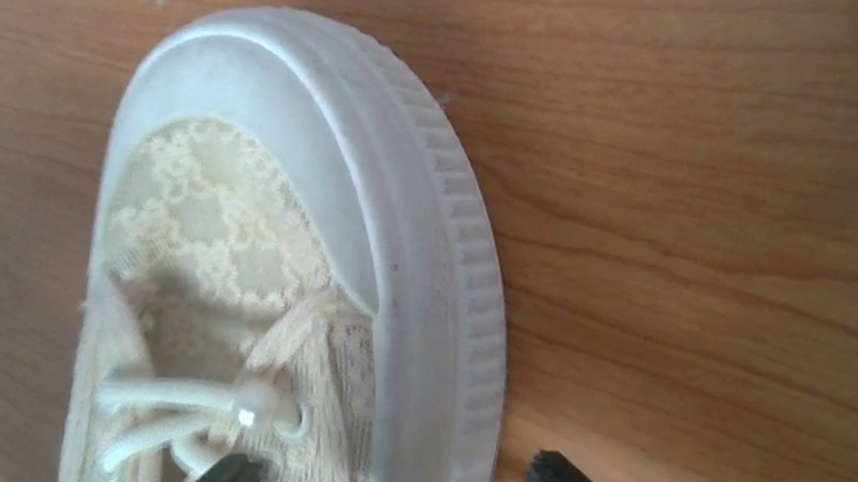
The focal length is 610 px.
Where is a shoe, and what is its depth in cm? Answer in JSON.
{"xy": [294, 310], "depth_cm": 11.4}
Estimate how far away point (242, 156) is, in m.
0.119
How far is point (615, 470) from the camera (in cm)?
12.6
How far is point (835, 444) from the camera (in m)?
0.108
